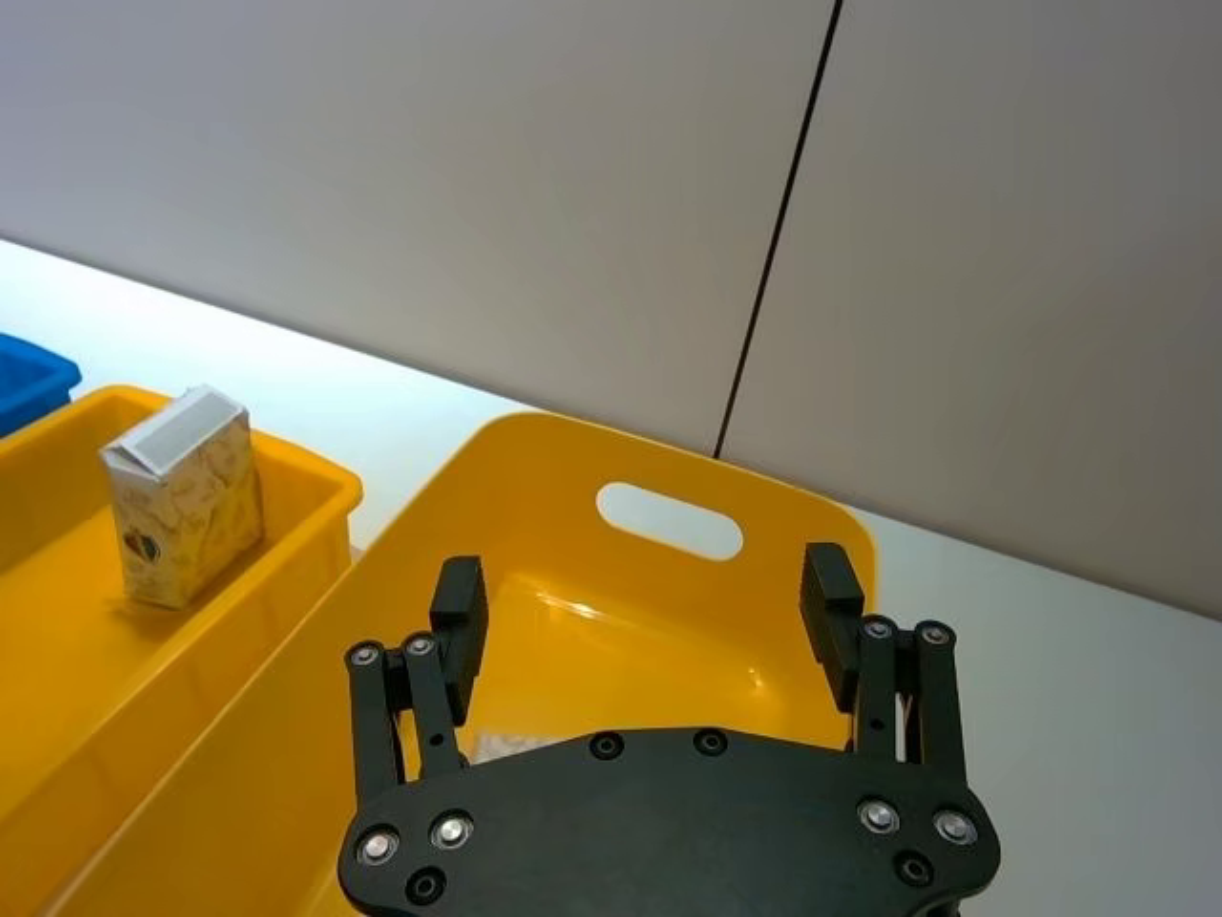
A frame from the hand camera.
Q: Looking at the picture, what's the actual width of the tall cream carton? Report lengths in centimeters.
A: 7.1
